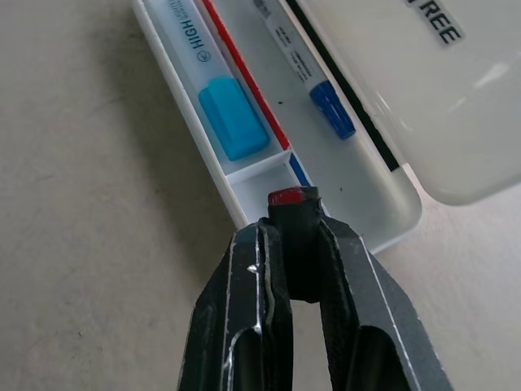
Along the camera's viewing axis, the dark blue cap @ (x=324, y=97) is 167 millimeters out.
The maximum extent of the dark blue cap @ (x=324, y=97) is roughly 31 millimeters.
